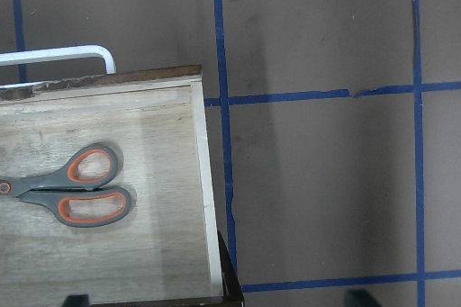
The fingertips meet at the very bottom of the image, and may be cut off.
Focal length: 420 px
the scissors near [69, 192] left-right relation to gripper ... Left
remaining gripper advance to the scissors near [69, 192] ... 9.8 inches
